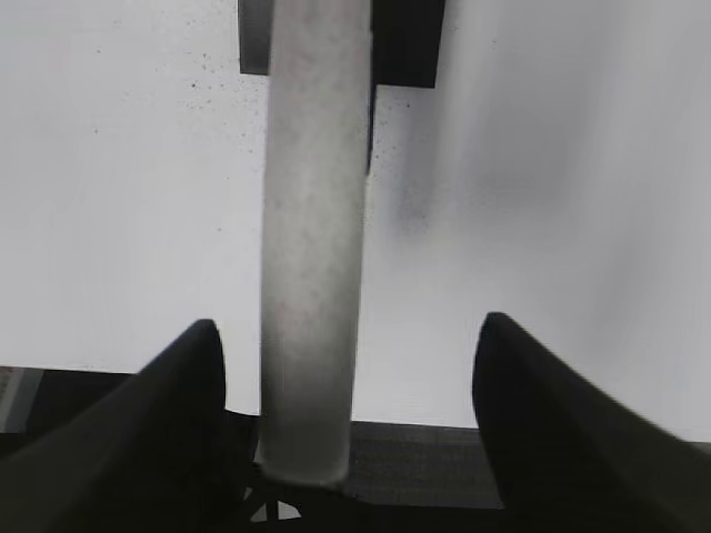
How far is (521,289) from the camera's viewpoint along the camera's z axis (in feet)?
0.861

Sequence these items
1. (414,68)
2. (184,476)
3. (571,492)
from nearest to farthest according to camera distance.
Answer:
1. (571,492)
2. (184,476)
3. (414,68)

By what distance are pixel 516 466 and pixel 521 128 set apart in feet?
0.526

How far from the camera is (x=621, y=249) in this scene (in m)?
0.251

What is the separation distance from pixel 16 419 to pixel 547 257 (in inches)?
20.77

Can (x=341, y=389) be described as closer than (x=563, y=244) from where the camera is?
Yes

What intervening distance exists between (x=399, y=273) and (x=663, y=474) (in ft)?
0.640

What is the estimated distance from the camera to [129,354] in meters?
0.283

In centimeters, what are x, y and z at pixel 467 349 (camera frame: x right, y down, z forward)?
(5.6, 5.3, 28.0)

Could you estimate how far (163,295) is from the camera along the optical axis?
266 mm

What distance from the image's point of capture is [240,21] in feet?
0.673

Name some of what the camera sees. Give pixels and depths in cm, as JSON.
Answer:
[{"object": "stand", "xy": [407, 44], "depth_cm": 20.8}]

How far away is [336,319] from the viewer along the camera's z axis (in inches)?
3.68

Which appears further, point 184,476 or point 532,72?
point 532,72

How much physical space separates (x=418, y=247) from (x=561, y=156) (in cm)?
7.3

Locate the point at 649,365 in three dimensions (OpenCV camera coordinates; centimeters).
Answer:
(15.0, 6.2, 28.3)

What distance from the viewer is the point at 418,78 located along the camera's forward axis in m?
0.214

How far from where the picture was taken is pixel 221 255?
0.255 meters
